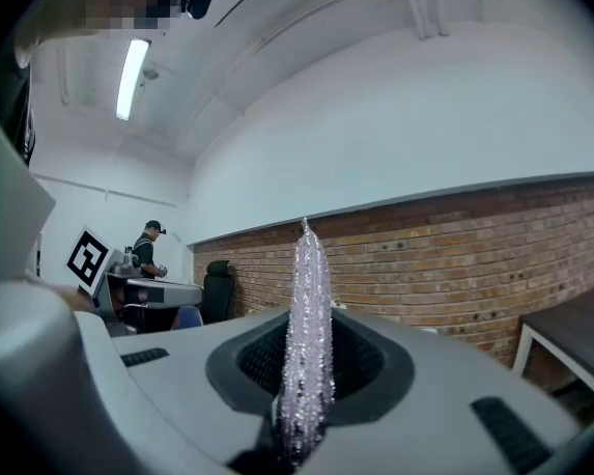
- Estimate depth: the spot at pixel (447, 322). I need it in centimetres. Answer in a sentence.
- The distance between the lens and the spot at pixel (447, 322) is 52.7cm.
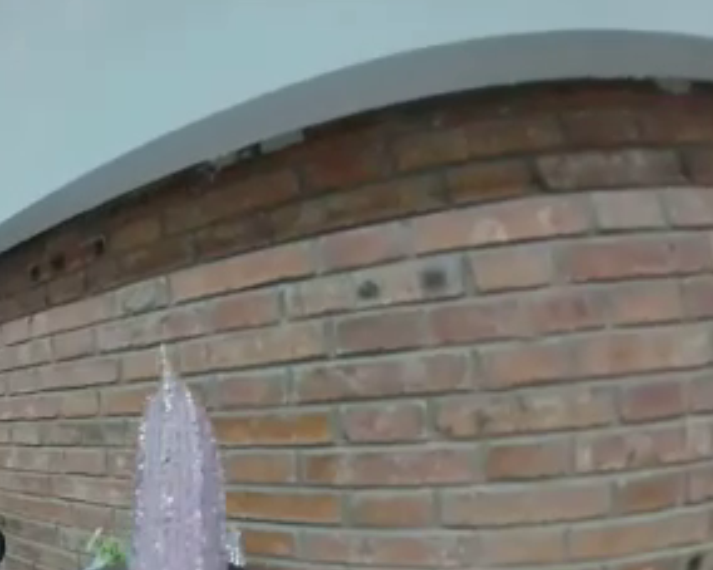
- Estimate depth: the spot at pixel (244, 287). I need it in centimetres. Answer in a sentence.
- The distance between the lens and the spot at pixel (244, 287) is 54.7cm.
